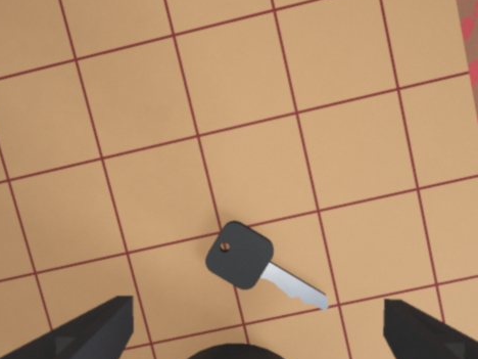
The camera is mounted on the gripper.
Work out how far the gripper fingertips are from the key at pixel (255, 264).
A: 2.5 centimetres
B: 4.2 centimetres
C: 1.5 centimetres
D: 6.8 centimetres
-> B
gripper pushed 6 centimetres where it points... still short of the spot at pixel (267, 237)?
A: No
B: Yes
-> A
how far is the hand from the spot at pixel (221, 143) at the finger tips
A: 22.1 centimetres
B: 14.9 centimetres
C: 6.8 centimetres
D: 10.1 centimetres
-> C
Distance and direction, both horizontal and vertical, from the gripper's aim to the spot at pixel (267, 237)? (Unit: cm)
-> right by 0.4 centimetres, then up by 1.0 centimetres
